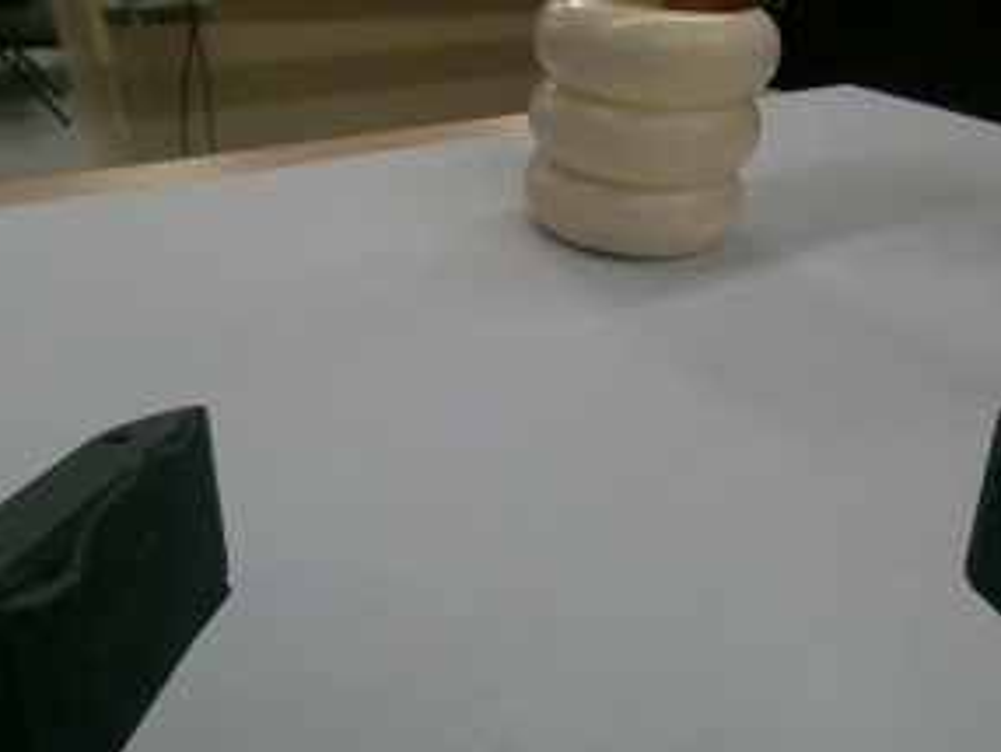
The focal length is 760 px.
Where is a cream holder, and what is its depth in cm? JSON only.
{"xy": [645, 120], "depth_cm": 30.7}
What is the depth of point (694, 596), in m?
0.185
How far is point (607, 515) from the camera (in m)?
0.207
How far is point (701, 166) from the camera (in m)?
0.316
